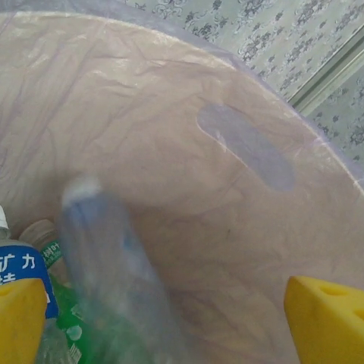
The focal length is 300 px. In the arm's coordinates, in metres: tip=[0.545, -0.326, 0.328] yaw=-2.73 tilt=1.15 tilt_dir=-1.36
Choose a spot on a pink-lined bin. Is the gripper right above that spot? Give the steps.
Pink-lined bin: at (232, 190)
Going straight down, the gripper lands at: (77, 355)
Error right in the image ≈ 0.093 m
Error up in the image ≈ 0.115 m
Image right, in the arm's axes = (cos(yaw), sin(yaw)) = (cos(-2.73), sin(-2.73)) = (-0.916, -0.400)
Image up, in the arm's axes = (-sin(yaw), cos(yaw)) = (0.400, -0.916)
Move = error right · image right + error up · image up = 0.093 · (-0.916, -0.400) + 0.115 · (0.400, -0.916) = (-0.039, -0.143) m
Goal = tip + move = (0.545, -0.326) + (-0.039, -0.143) = (0.506, -0.469) m
Length of the move = √((-0.039)² + (-0.143)²) = 0.148 m
Lined up (within 0.02 m)? 0.148 ≥ 0.02, so no
